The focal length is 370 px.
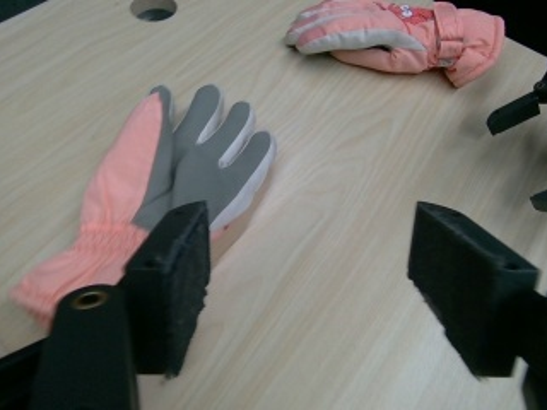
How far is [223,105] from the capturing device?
1.031 feet

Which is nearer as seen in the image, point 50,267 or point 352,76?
point 50,267

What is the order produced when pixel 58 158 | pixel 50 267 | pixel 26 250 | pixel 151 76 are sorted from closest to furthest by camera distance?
pixel 50 267 → pixel 26 250 → pixel 58 158 → pixel 151 76

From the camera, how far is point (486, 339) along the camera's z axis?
0.07 meters

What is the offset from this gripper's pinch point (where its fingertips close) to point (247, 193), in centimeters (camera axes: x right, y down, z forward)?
(-3.1, -1.6, 16.0)

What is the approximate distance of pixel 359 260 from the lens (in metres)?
0.28

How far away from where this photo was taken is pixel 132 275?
7.0 centimetres

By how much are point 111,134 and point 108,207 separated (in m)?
0.10

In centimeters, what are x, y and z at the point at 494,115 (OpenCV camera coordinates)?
(19.1, -7.7, 31.5)

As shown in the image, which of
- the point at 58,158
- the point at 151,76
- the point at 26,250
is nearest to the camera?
the point at 26,250

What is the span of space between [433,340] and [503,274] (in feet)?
0.70

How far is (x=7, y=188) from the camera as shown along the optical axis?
28.4 centimetres

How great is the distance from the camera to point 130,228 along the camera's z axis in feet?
0.79

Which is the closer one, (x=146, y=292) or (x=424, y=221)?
(x=146, y=292)

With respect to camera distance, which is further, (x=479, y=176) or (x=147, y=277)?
(x=479, y=176)

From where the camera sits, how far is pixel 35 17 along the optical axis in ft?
1.24

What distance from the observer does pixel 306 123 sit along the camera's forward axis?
0.34m

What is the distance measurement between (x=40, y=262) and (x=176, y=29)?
0.870ft

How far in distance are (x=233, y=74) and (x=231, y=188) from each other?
14.9cm

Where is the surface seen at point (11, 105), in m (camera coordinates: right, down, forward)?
(-0.228, -0.087, 0.323)

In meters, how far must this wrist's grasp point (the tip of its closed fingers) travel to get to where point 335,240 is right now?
0.18

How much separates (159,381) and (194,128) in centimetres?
17.9

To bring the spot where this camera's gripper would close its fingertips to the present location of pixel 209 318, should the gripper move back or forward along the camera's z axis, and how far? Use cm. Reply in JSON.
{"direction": "forward", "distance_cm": 13.5}

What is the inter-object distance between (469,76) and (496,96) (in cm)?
4.6

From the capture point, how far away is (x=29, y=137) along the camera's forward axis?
308 millimetres

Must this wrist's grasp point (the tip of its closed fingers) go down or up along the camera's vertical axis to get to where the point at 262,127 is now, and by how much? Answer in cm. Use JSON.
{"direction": "up", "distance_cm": 7.7}

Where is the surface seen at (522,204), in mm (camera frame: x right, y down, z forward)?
(215, -1, 316)
